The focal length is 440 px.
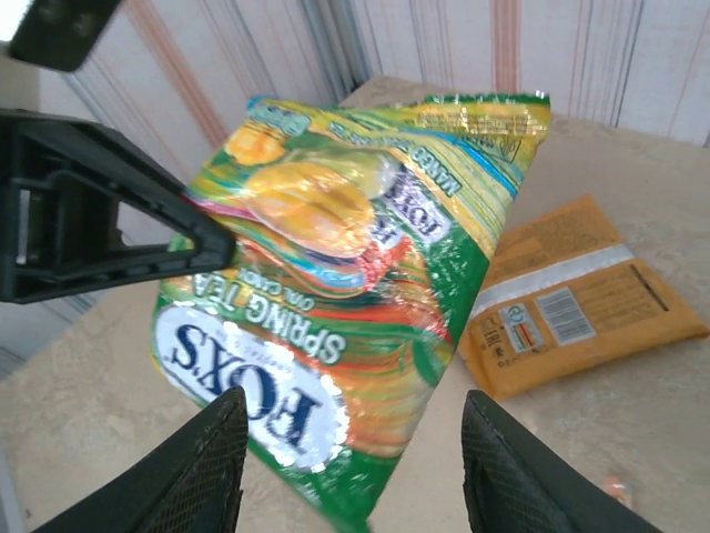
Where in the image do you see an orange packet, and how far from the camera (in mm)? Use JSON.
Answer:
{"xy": [577, 312], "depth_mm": 344}

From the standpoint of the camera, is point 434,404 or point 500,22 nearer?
point 434,404

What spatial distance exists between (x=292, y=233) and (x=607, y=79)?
0.463 meters

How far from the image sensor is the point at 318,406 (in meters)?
0.152

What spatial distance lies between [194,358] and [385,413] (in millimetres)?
84

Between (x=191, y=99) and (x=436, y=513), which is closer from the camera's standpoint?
(x=436, y=513)

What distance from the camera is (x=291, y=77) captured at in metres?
0.691

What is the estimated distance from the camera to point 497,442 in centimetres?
7.3

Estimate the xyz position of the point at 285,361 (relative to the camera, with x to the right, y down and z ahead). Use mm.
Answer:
(-25, 36, 161)

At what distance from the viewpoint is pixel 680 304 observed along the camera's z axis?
328 millimetres

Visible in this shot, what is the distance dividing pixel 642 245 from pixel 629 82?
7.29 inches

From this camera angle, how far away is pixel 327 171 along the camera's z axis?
160 millimetres

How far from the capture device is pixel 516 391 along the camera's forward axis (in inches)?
12.97

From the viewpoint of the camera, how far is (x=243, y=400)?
0.090 m

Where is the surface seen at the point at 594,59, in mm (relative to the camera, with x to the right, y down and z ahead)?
(257, -217, 461)

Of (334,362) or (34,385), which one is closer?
(334,362)

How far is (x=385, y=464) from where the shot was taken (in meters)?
0.142

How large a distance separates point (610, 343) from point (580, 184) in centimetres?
19.8
